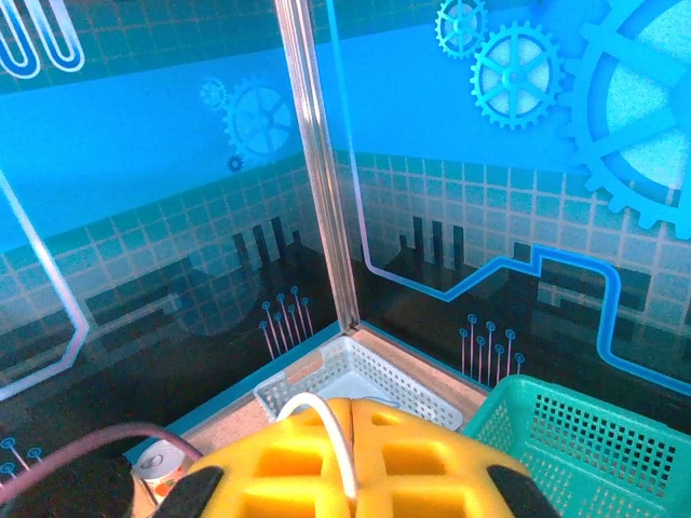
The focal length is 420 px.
For the spot at 222,36 versus the spot at 92,91, closer to the camera is the spot at 92,91.
The segment joining the spot at 137,159 and the spot at 655,286 has a length of 734 mm.
Comparing the spot at 27,222 and the spot at 251,41, the more distant object is the spot at 251,41.
